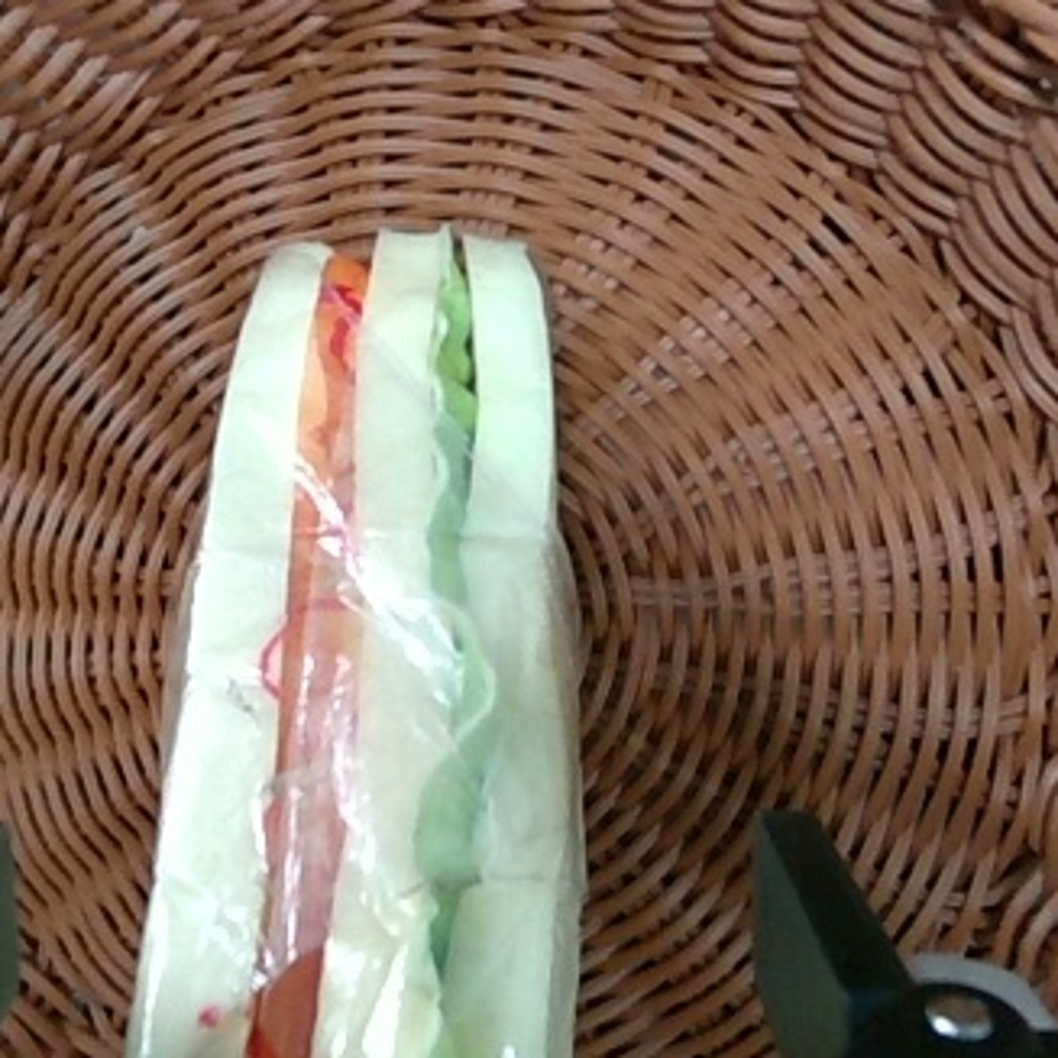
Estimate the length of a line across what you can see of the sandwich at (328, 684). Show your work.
Actual size ≈ 5.3 cm
Edges: (176, 672), (576, 705)
Size in pixels = √((576 - 176)² + (705 - 672)²) = 401 px
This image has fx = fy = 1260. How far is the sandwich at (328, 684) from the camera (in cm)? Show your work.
Depth = focal length × actual size / size in pixels = 1260 × 5.3 / 401 = 16.7 cm
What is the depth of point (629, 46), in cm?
22.8
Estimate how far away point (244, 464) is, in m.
0.18
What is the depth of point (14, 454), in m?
0.25
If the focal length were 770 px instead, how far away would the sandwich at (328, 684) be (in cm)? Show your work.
Depth = focal length × actual size / size in pixels = 770 × 5.3 / 401 = 10.2 cm
